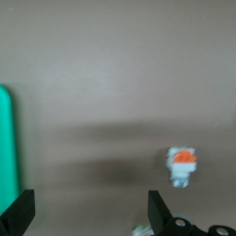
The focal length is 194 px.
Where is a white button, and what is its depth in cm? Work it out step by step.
Pixel: (181, 166)
Opposite edges: (181, 147), (181, 187)
Size in the image = 187 - 147 = 40 px
Real size ~ 6.6 cm
Distance from the camera = focal length * real size / size in the image = 194 * 6.6 / 40 = 32.0 cm
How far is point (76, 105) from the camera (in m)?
0.324
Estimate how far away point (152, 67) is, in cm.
31.7
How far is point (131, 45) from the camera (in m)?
0.313
